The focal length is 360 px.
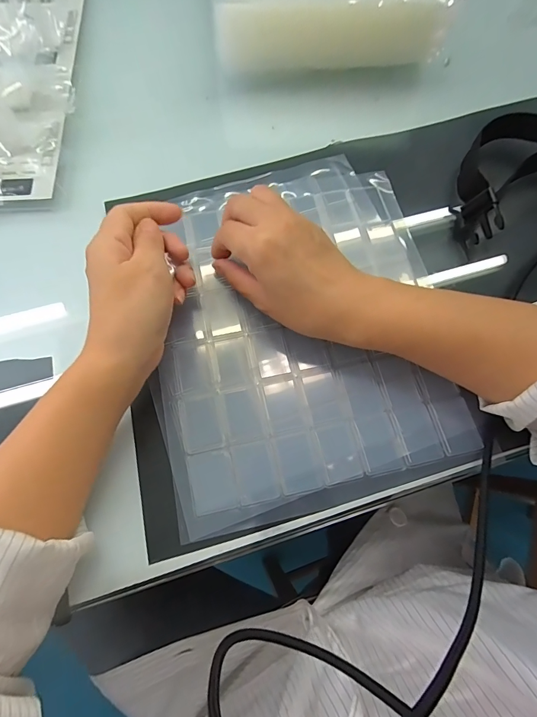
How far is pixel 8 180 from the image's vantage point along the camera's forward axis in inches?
13.38

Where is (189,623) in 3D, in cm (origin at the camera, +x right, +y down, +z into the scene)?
(-8.9, 29.9, 40.7)

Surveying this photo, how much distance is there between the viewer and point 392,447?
0.869ft

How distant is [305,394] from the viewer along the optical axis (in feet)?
0.901

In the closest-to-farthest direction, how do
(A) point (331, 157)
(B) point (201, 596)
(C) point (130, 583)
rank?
(C) point (130, 583), (A) point (331, 157), (B) point (201, 596)

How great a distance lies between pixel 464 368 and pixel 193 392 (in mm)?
196

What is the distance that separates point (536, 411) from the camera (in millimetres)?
222

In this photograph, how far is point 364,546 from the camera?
363mm

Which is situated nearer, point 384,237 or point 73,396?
point 73,396

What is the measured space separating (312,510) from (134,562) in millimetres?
126

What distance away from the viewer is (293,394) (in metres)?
0.275

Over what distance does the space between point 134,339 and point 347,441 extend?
16.5 cm

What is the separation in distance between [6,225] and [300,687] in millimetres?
442

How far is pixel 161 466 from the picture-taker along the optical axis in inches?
10.26

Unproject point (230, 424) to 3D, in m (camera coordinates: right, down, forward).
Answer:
(-0.028, 0.049, 0.268)

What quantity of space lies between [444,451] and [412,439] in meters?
0.024

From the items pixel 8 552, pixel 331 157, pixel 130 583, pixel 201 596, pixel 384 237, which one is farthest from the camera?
pixel 201 596

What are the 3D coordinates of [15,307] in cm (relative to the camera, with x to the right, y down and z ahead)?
(-27.2, -5.5, 38.8)

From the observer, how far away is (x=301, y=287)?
0.242m

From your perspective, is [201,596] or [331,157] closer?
[331,157]

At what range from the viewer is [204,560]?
0.246m

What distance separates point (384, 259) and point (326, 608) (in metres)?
0.317

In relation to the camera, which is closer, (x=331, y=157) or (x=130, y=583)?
(x=130, y=583)
